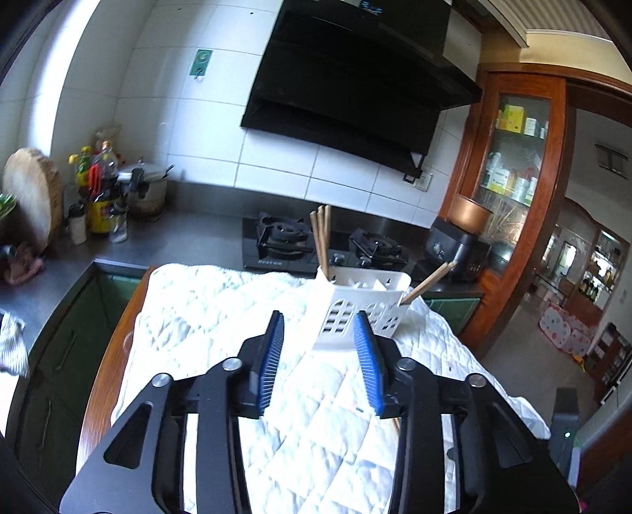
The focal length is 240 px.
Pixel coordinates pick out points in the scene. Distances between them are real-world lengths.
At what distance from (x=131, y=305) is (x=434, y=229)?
47.77 inches

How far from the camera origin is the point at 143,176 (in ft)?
2.121

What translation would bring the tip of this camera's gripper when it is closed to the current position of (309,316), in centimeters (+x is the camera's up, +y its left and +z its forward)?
(-7.1, 1.5, 28.2)

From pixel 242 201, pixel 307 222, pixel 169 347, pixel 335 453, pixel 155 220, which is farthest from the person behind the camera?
pixel 307 222

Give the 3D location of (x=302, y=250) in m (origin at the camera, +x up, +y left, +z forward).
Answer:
(0.020, 0.056, 0.854)

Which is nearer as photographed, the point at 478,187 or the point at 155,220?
the point at 155,220

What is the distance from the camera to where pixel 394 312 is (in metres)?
0.433

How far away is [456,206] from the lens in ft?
3.342

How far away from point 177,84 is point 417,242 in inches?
59.91

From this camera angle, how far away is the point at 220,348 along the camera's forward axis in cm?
35.7

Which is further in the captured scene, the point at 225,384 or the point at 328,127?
the point at 328,127

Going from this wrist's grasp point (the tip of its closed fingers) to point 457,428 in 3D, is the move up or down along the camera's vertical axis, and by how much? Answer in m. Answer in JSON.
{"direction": "down", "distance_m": 0.017}

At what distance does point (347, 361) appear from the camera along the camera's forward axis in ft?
1.345

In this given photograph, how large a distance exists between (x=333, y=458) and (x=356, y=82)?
3.821 ft

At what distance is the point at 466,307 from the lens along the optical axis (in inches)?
39.54

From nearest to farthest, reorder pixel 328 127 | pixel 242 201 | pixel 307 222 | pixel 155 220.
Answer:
pixel 155 220, pixel 328 127, pixel 242 201, pixel 307 222

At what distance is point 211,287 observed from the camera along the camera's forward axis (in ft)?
1.610

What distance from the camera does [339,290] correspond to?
36.1 centimetres

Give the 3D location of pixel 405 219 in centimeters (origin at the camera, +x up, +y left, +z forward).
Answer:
(20.9, -50.1, 133.8)

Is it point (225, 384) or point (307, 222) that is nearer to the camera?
point (225, 384)

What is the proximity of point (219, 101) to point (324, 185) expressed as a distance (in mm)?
624

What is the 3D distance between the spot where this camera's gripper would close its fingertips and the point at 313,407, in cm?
25.2

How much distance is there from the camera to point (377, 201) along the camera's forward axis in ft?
4.046

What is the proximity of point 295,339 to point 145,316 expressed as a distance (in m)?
0.275

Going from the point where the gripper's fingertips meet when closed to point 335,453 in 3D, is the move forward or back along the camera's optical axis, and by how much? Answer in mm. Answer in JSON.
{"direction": "forward", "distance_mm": 107}

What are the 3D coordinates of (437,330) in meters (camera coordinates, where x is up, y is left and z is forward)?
(-0.195, -0.312, 0.565)
